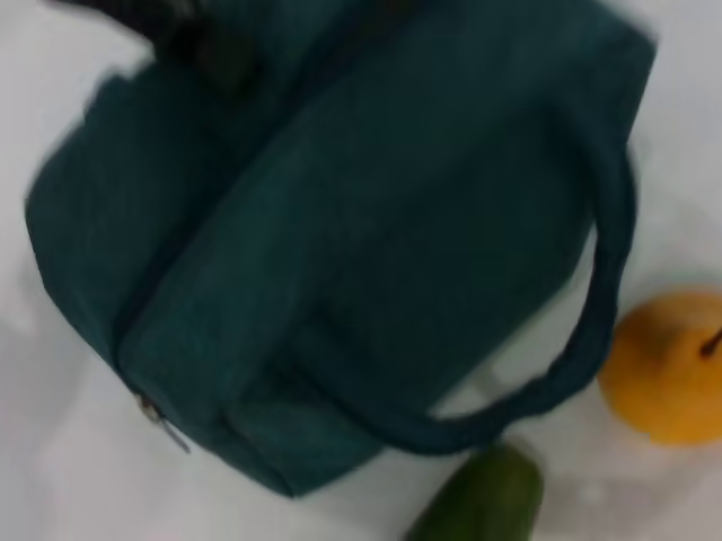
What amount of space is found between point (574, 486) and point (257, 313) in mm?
205

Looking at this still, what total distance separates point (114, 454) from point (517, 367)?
201 mm

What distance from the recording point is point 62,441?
0.337 m

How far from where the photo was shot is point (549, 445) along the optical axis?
33.5 cm

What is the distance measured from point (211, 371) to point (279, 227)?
0.166 ft

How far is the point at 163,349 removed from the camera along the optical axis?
0.715ft

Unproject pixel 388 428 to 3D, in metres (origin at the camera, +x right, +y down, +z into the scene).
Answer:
(0.007, 0.052, 0.229)

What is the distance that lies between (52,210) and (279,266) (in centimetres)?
8.4

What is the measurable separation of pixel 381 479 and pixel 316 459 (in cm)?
7.3

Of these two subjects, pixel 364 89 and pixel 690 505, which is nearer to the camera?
pixel 364 89

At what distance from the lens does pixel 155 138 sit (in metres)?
0.232

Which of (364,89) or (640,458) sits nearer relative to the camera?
(364,89)

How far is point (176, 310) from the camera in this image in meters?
0.216

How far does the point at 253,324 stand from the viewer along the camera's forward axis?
0.703ft

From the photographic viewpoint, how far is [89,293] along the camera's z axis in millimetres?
230

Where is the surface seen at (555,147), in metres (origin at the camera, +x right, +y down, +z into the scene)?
(0.067, -0.045, 0.248)

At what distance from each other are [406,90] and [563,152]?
0.228ft

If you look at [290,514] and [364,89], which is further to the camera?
[290,514]

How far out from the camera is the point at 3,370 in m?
0.336

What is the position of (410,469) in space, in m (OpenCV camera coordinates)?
(0.020, 0.097, 0.335)

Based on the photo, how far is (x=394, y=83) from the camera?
0.704 ft
